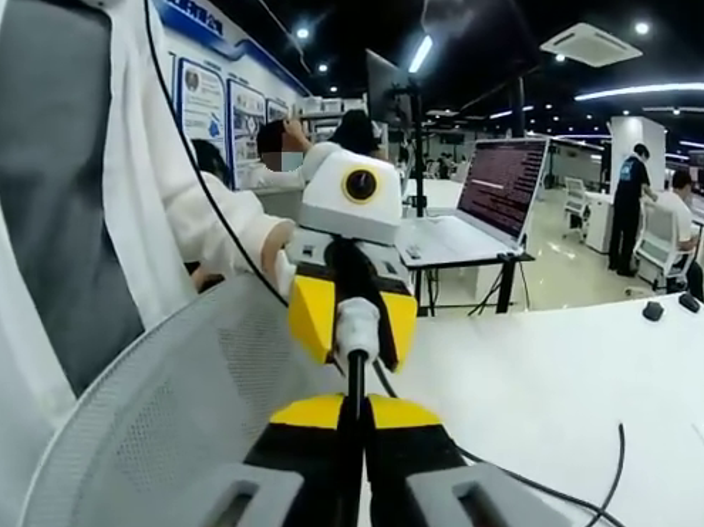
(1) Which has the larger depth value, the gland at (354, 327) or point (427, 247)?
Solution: Point (427, 247).
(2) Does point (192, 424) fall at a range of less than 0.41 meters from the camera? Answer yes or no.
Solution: Yes.
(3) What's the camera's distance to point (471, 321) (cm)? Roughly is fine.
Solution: 59 centimeters.
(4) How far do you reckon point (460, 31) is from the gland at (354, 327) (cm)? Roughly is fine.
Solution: 79 centimeters.
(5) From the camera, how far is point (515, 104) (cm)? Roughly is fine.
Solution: 58 centimeters.
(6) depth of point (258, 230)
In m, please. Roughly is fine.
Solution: 0.32 meters.
